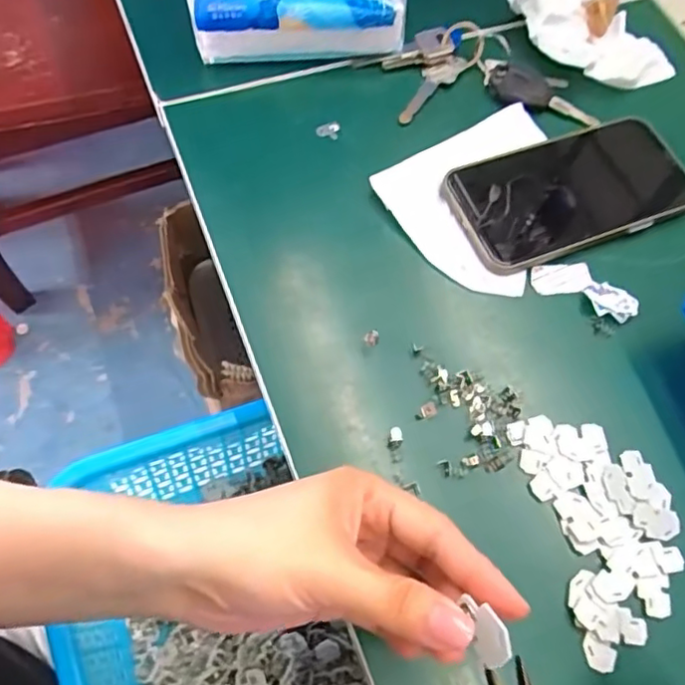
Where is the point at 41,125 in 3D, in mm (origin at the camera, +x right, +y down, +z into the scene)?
(-387, -278, 809)

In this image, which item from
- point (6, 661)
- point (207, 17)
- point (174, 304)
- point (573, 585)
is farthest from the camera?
point (174, 304)

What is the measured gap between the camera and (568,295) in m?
0.38

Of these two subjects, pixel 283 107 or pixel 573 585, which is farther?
pixel 283 107

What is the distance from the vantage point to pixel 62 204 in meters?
0.97

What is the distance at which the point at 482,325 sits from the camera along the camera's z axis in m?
0.37

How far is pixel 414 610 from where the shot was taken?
0.23 metres

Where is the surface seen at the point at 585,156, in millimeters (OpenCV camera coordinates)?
(160, -122, 415)

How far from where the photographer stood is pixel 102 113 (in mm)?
820

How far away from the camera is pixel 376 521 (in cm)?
25.9

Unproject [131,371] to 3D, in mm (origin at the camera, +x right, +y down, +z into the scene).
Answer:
(-375, 52, 1122)

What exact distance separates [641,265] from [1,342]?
3.486 feet

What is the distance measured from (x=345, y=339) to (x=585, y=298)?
5.89 inches

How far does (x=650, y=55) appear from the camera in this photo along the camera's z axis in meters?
0.47

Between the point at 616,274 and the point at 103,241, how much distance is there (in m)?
0.99

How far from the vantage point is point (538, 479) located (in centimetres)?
33.0

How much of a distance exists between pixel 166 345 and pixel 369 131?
791 millimetres

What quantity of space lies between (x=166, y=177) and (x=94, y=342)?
0.33m

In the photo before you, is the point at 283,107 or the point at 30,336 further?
the point at 30,336

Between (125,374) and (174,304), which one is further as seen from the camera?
(125,374)

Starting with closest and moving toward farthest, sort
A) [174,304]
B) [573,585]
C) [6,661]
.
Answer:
[573,585], [6,661], [174,304]

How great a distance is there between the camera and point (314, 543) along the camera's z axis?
23.8cm

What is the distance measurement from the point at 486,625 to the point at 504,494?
0.342 ft
